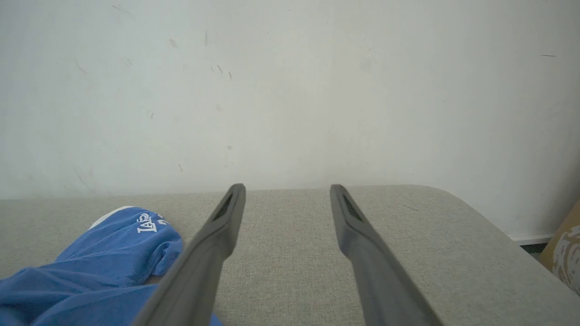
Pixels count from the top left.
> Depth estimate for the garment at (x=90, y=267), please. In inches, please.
The camera is 8.0 in from the garment at (x=90, y=267).
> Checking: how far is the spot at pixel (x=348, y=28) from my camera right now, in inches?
I'd estimate 15.7 in.
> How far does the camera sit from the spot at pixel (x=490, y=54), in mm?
The spot at pixel (x=490, y=54) sits about 415 mm away.
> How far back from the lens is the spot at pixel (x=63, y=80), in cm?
Approximately 43.9 cm.
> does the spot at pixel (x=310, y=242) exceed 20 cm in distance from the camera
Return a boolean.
true
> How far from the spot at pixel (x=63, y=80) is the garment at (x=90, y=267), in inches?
roughly 17.6 in
